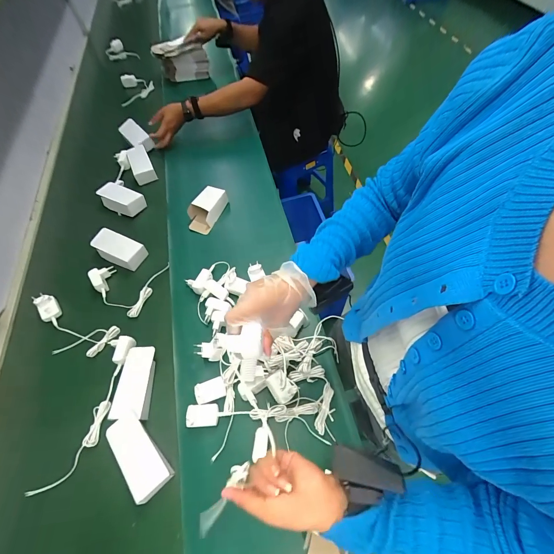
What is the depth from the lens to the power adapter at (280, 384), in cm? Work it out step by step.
Edges: (270, 374), (291, 400)
True span parallel to the image plane ≈ 6.7 cm
Span in pixels = √((291 - 270)² + (400 - 374)²) = 33 px
Focal length ≈ 290 px
Depth = focal length × true span / span in pixels = 290 × 6.7 / 33 = 58.9 cm
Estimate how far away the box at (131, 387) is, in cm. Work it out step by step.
Edges: (151, 346), (139, 419)
True span parallel to the image plane ≈ 15.7 cm
Span in pixels = √((151 - 139)² + (419 - 346)²) = 74 px
Depth = focal length × true span / span in pixels = 290 × 15.7 / 74 = 61.5 cm
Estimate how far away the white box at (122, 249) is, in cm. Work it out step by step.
Edges: (93, 238), (143, 261)
True span parallel to the image plane ≈ 15.2 cm
Span in pixels = √((143 - 93)² + (261 - 238)²) = 55 px
Depth = focal length × true span / span in pixels = 290 × 15.2 / 55 = 80.1 cm
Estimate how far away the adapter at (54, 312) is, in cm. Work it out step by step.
Edges: (32, 297), (116, 338)
True span parallel to the image plane ≈ 22.2 cm
Span in pixels = √((116 - 32)² + (338 - 297)²) = 93 px
Depth = focal length × true span / span in pixels = 290 × 22.2 / 93 = 69.2 cm
